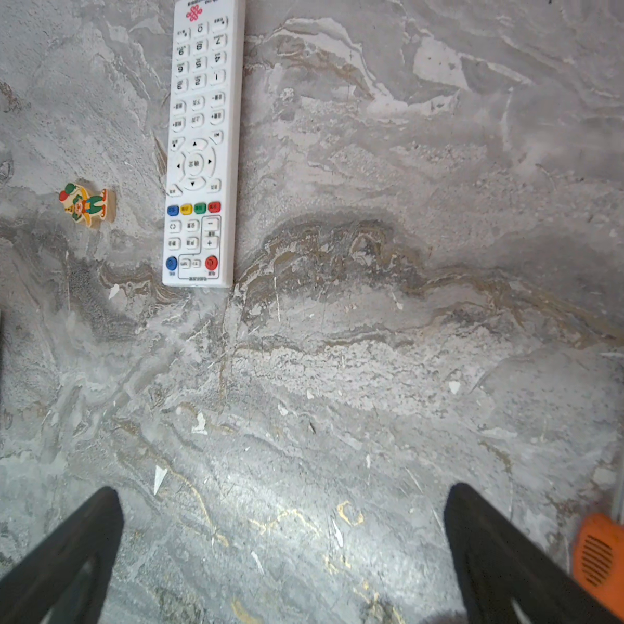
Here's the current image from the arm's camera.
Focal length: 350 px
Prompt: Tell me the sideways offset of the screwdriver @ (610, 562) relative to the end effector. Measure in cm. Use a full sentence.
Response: The horizontal offset in the image from the tool tip to the screwdriver @ (610, 562) is 13.0 cm right.

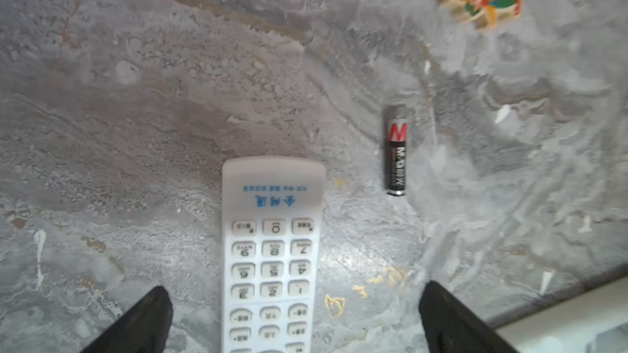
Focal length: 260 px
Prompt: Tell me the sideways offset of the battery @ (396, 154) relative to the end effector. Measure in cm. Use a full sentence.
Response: The horizontal offset in the image from the tool tip to the battery @ (396, 154) is 5.9 cm right.

